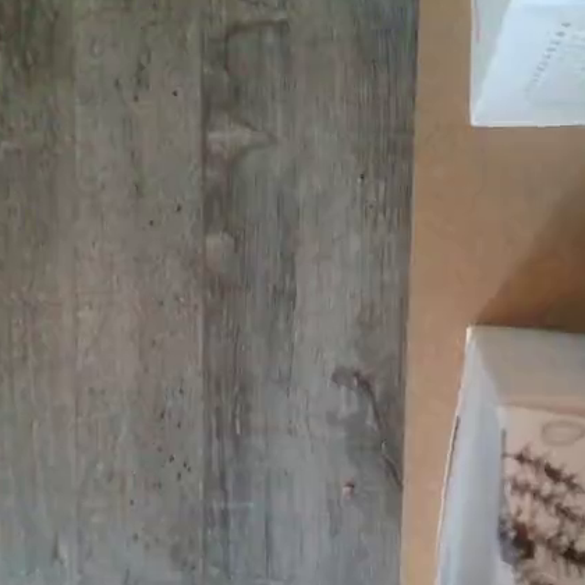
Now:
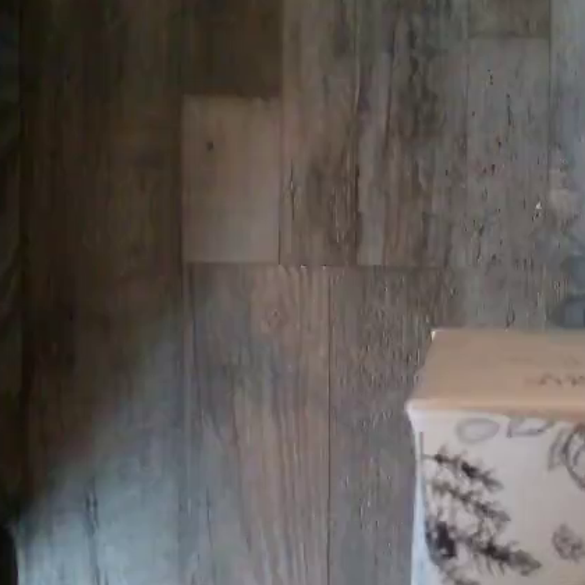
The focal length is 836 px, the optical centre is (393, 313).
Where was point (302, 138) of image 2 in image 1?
out of view
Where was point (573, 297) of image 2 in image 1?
[240, 24]
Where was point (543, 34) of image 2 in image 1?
out of view
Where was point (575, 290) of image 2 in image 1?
[244, 13]
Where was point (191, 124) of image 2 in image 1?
out of view
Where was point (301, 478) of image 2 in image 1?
out of view
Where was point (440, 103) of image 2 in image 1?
out of view
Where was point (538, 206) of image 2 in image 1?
out of view
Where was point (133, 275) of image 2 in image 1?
out of view
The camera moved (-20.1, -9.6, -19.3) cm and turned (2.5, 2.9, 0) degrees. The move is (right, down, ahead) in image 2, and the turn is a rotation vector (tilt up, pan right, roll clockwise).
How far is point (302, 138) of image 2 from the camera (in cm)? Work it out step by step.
In image 1: out of view, so can't triangulate
Depth ≈ 54.5 cm
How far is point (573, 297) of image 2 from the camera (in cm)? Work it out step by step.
In image 1: (240, 24)
Lens distortion: small
Corrected for the turn = (240, 24) rotated by (-2.5, -2.9, 0) degrees = (198, 61)
Shift in x = 198 − 573 = -375 px
Pixels from centre = 198 − 393 = -195 px
Depth = (focal length × move right − pixels from centre × move ahead) ÷ shift = (836 × (-20.1) − (-195) × (-19.3)) ÷ (-375) = (-16803.6 − 3763.5) ÷ (-375) = -20567.1 ÷ (-375) = 54.8 cm
